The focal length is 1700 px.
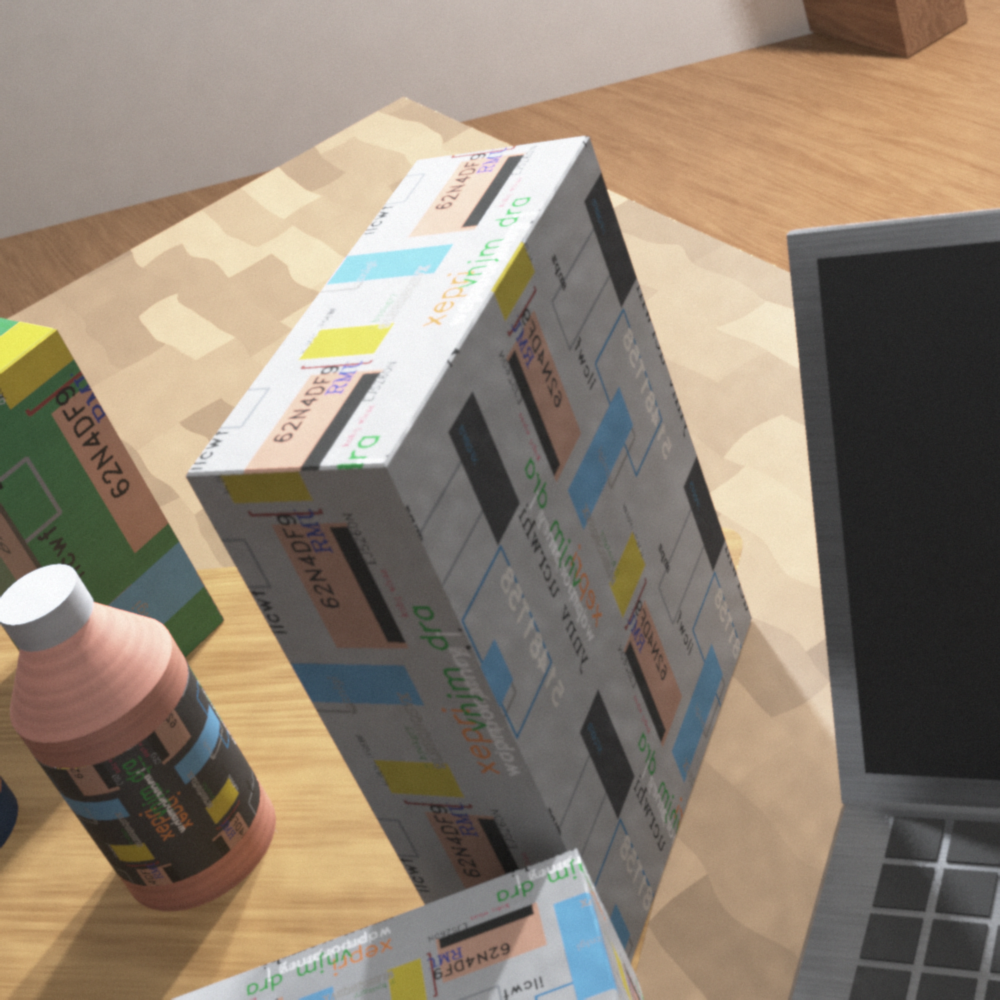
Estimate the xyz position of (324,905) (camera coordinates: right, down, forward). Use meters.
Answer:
(-0.063, 0.146, 0.612)

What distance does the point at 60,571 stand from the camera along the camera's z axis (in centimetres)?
59.1

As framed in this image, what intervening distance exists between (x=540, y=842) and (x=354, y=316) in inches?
6.52

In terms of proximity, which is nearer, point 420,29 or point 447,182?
point 447,182

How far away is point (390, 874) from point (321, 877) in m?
0.03

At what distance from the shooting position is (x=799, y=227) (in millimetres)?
2311

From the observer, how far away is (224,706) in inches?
28.44

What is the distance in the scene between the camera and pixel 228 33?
2.95 metres

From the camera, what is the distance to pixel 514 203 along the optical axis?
1.690 feet

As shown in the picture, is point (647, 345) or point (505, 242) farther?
point (647, 345)

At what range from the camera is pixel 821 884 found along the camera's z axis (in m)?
0.53

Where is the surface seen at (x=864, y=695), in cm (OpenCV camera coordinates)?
(11.6, 6.2, 54.2)

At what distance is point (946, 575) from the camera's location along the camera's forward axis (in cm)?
52.1

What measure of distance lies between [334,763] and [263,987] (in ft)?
0.57

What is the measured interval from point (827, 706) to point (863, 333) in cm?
15.3

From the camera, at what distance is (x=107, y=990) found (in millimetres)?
615

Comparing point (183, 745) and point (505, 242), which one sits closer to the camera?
point (505, 242)

